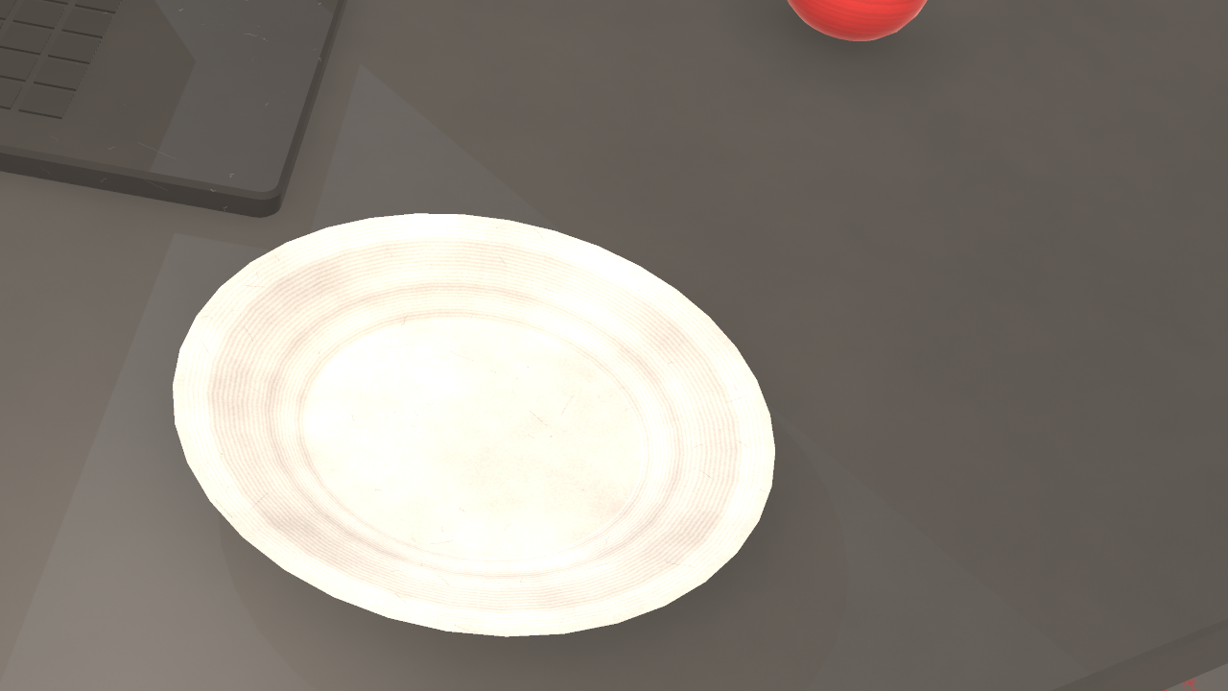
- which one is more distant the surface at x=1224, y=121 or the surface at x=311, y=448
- the surface at x=1224, y=121
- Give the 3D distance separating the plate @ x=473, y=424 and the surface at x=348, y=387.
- 4.4 centimeters
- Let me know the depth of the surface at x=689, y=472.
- 61.5 centimeters
